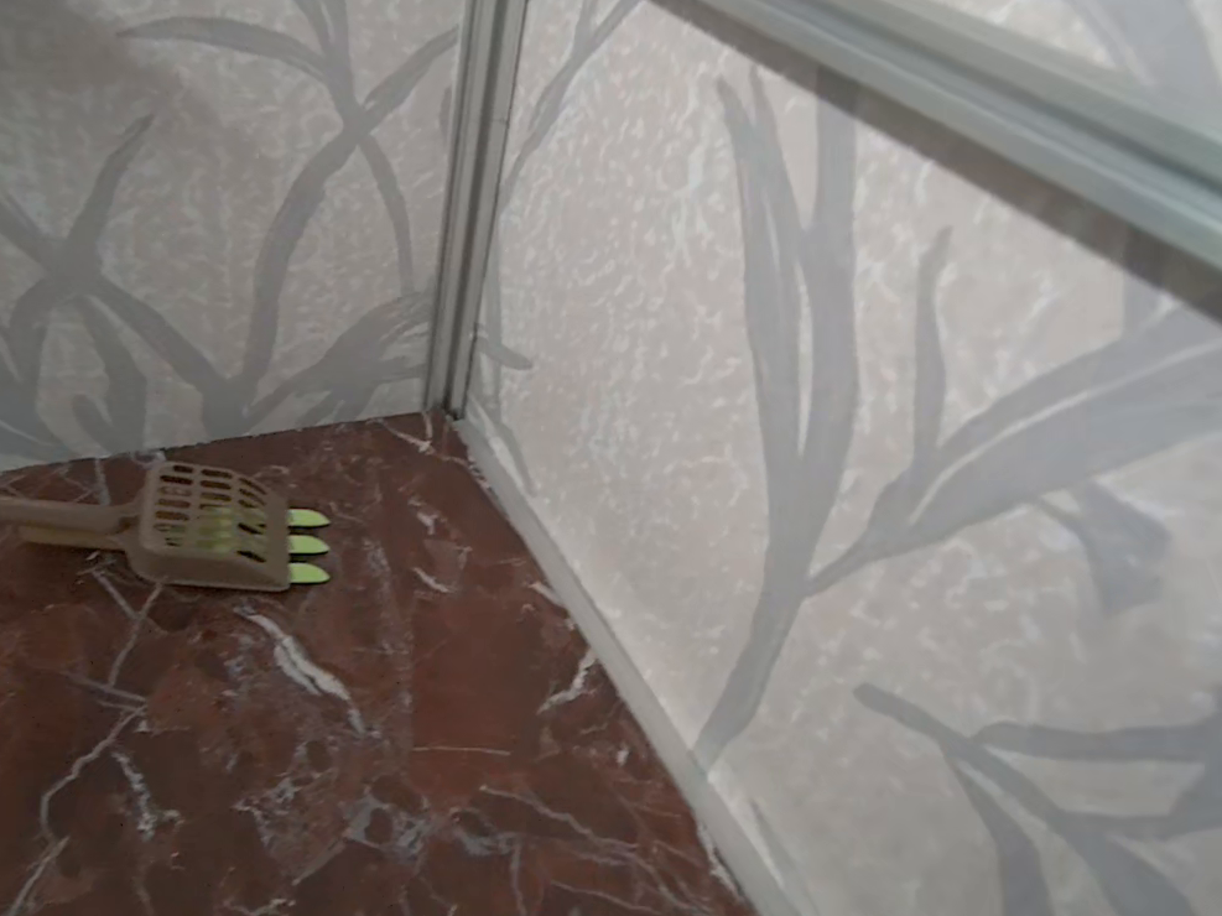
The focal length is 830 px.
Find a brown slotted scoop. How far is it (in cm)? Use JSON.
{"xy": [203, 529], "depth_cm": 54.3}
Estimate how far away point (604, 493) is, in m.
0.60
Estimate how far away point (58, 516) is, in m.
0.53
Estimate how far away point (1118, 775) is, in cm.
32.5
